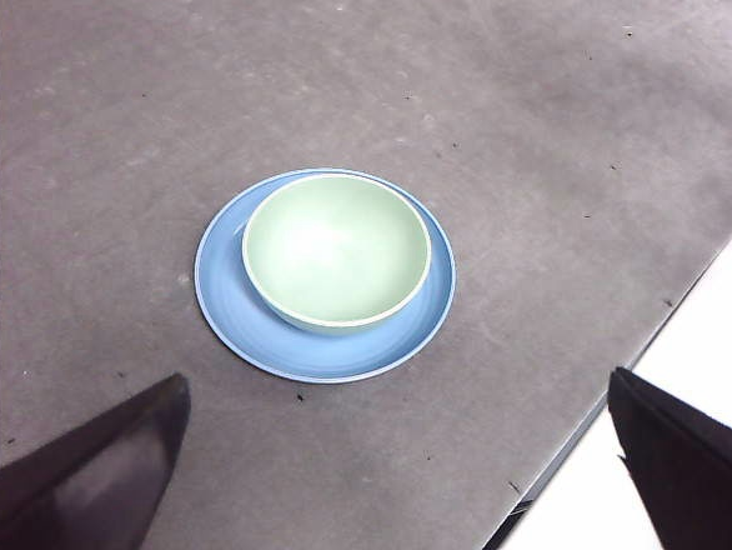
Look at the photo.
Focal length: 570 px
Need depth of the green bowl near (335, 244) from the camera. Report lengths in inches.
Answer: 18.9 inches.
Align with the blue plate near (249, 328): left or right?
Answer: Left.
Along the approach direction, how far is the blue plate past the fingertips? Report lengths in inches.
Answer: 10.6 inches.
